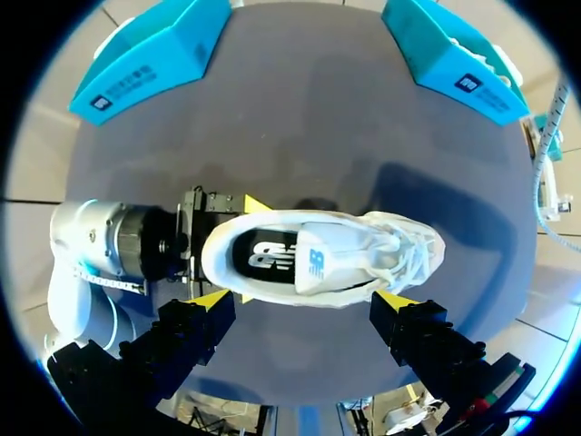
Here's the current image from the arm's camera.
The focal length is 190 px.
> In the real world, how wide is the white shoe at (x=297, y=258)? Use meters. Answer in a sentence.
The white shoe at (x=297, y=258) has a width of 0.082 meters.
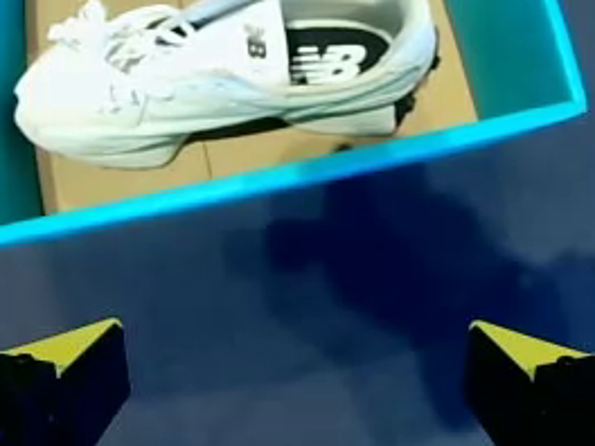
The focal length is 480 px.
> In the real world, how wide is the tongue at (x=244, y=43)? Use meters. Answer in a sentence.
The tongue at (x=244, y=43) has a width of 0.052 meters.
